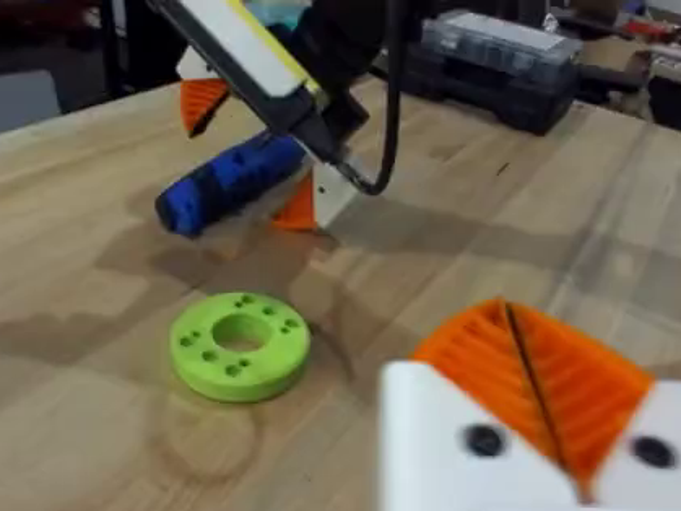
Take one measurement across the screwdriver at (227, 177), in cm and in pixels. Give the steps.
Actual size ≈ 5.1 cm
Opposite edges: (214, 156), (245, 206)
Size in pixels = √((245 - 214)² + (206 - 156)²) = 59 px
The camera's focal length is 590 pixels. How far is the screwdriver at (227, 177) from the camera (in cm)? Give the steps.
Depth = focal length × actual size / size in pixels = 590 × 5.1 / 59 = 51.0 cm
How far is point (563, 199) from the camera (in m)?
0.648
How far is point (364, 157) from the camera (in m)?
0.665
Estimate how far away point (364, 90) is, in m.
0.844
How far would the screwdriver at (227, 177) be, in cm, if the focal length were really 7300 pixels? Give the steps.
Depth = focal length × actual size / size in pixels = 7300 × 5.1 / 59 = 631.0 cm
